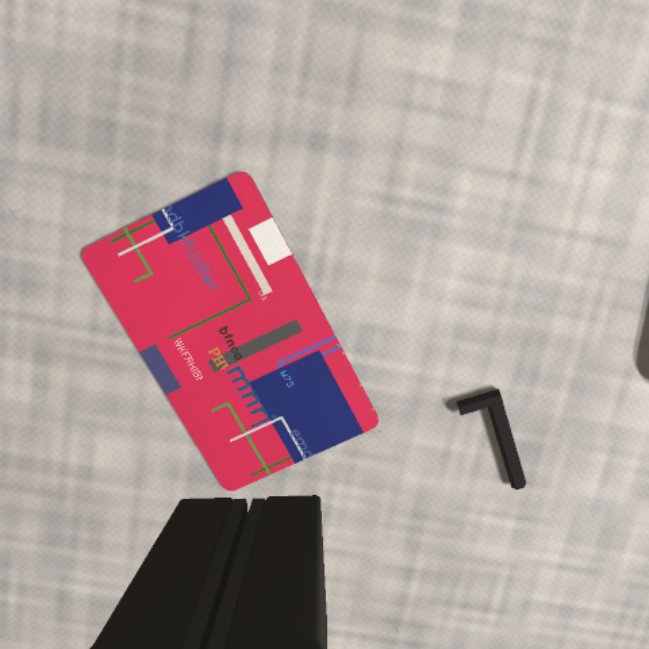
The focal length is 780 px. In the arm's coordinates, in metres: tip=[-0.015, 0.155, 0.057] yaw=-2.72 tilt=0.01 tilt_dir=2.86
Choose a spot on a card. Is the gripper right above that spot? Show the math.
Card: at (231, 331)
Going straight down, the gripper lands at: (314, 317)
Offset right in the picture ≈ -0.024 m
Offset up in the picture ≈ -0.003 m
Picture right, in the arm's axes = (cos(yaw), sin(yaw)) = (cos(-2.72), sin(-2.72)) = (-0.912, -0.409)
Picture up, in the arm's axes = (-sin(yaw), cos(yaw)) = (0.409, -0.912)
Move = offset right * picture right + offset up * picture up = -0.024 * (-0.912, -0.409) + (-0.003) * (0.409, -0.912) = (0.021, 0.013) m
Target = tip + move = (-0.015, 0.155) + (0.021, 0.013) = (0.006, 0.168) m
Distance to move = sqrt(0.021^2 + 0.013^2) = 0.025 m
Lined up (within 0.02 m)? 0.025 >= 0.02, so no
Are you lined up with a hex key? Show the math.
Hex key: at (500, 431)
Going straight down, the gripper lands at: (314, 317)
Offset right in the picture ≈ 0.055 m
Offset up in the picture ≈ -0.036 m
Picture right, in the arm's axes = (cos(yaw), sin(yaw)) = (cos(-2.72), sin(-2.72)) = (-0.912, -0.409)
Picture up, in the arm's axes = (-sin(yaw), cos(yaw)) = (0.409, -0.912)
Move = offset right * picture right + offset up * picture up = 0.055 * (-0.912, -0.409) + (-0.036) * (0.409, -0.912) = (-0.065, 0.010) m
Target = tip + move = (-0.015, 0.155) + (-0.065, 0.010) = (-0.080, 0.165) m
Distance to move = sqrt((-0.065)^2 + 0.010^2) = 0.066 m
Lined up (within 0.02 m)? 0.066 >= 0.02, so no
